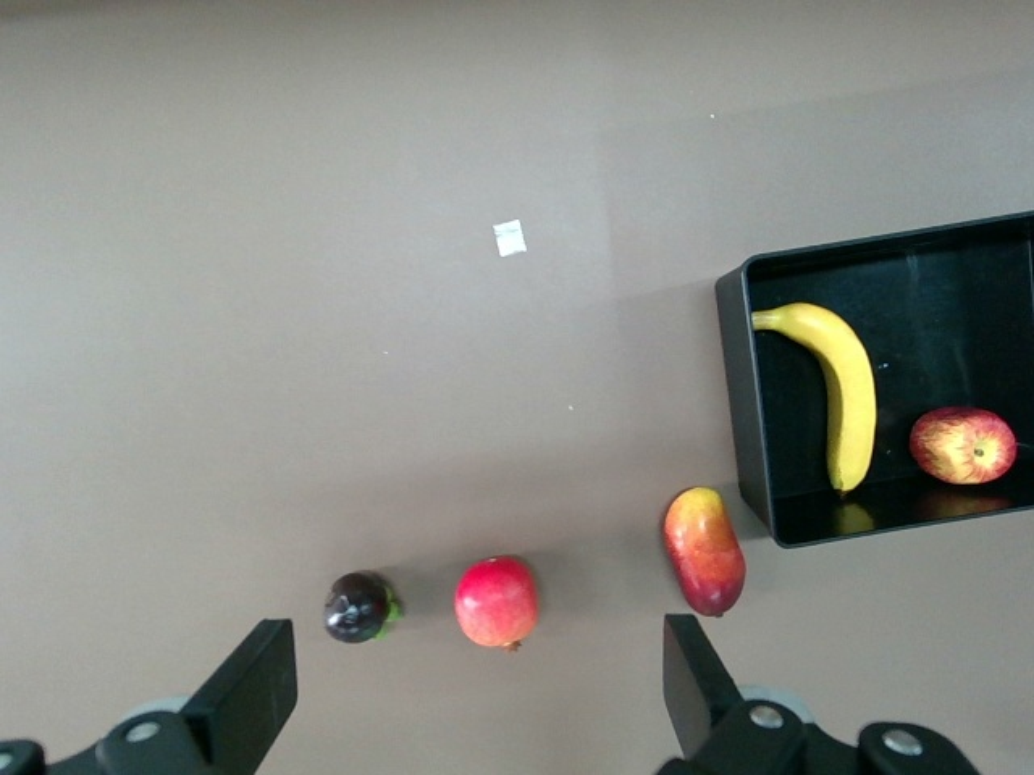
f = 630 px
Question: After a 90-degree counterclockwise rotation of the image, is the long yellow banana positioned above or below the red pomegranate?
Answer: above

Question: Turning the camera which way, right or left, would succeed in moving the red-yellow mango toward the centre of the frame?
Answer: right

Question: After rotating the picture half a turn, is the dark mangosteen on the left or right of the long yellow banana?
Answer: right

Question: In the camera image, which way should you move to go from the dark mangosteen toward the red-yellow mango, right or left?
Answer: right

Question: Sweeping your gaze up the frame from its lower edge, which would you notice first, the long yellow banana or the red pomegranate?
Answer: the red pomegranate

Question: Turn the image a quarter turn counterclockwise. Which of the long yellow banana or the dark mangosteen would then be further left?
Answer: the long yellow banana

